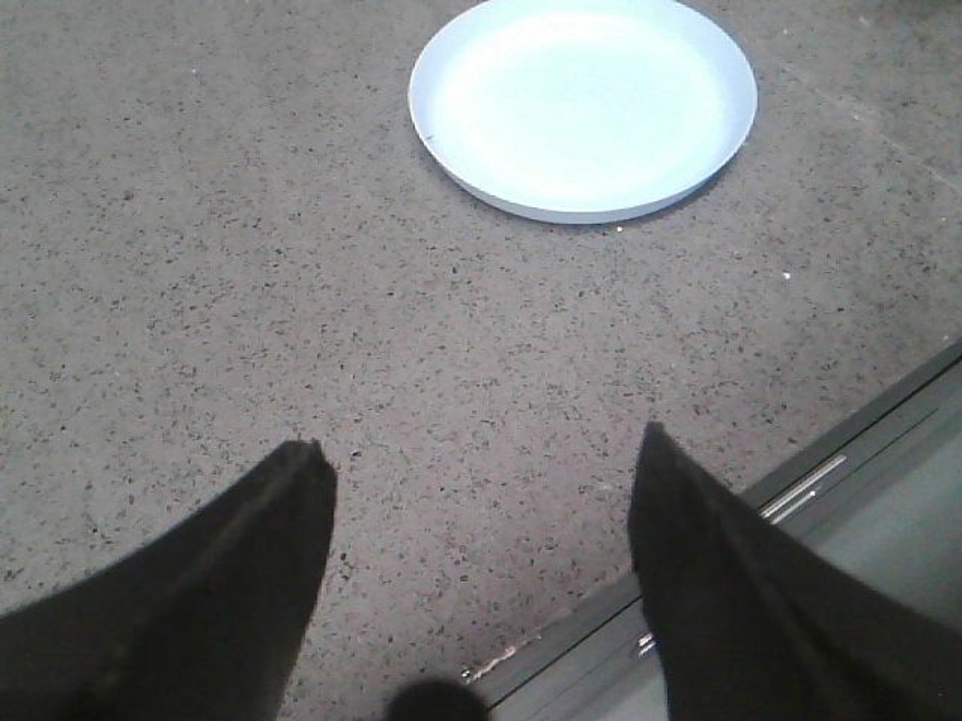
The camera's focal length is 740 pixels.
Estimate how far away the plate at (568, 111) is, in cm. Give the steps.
Real size ≈ 17.9 cm
Edges: (411, 111), (755, 111)
Apparent size = 755 − 411 = 344 px
Distance = focal length × real size ÷ apparent size = 740 × 17.9 ÷ 344 = 38.5 cm
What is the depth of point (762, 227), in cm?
36.1
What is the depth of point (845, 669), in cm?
6.6
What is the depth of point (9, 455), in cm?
31.2
